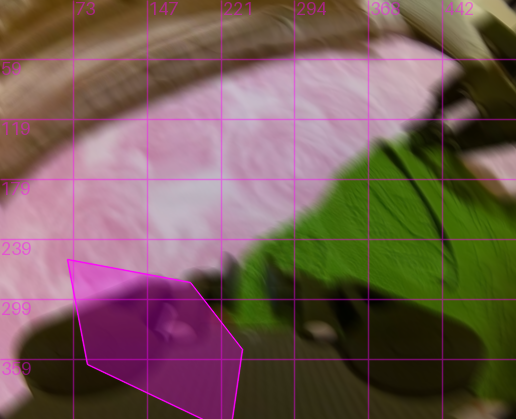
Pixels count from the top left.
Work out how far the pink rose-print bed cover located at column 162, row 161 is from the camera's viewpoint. 20.4 cm
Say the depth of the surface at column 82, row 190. 18.7 cm
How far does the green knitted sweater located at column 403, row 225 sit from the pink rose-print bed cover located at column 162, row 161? 21.9 cm
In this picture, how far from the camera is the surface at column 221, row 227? 17.9 cm
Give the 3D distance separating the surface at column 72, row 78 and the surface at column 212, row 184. 18.0 cm
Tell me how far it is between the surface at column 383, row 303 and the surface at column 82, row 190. 24.8 cm
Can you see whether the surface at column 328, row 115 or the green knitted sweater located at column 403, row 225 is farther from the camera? the surface at column 328, row 115
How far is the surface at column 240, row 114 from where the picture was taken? 23.6 cm
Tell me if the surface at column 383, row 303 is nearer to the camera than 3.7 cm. no
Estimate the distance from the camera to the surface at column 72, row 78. 14.7 cm
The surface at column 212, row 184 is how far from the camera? 19.6 cm
